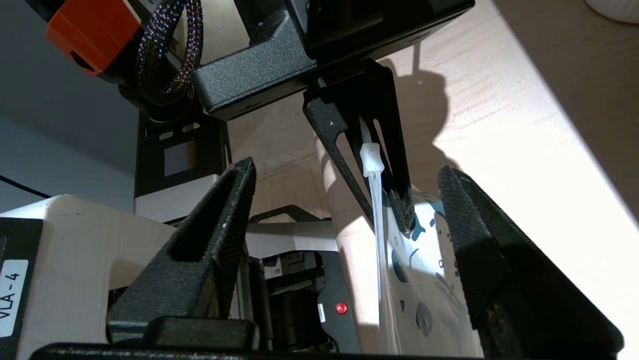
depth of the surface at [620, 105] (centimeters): 24.6
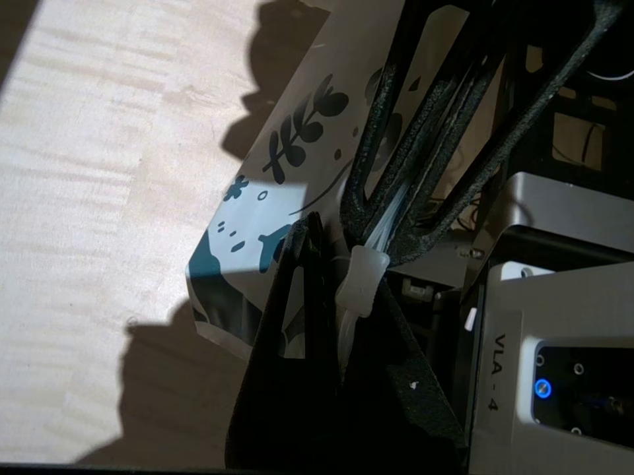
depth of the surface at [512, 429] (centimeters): 31.6
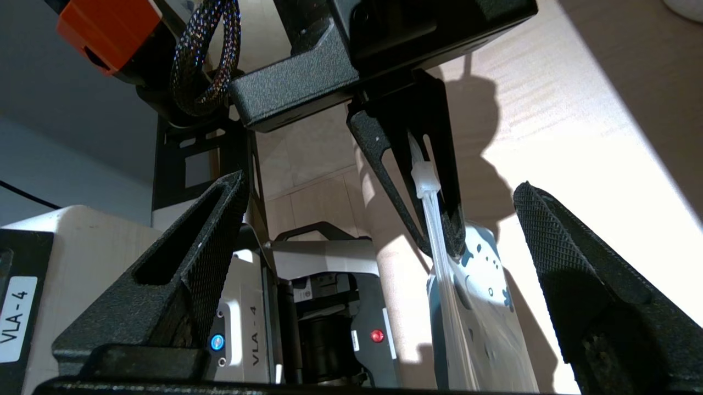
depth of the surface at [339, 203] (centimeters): 120.3
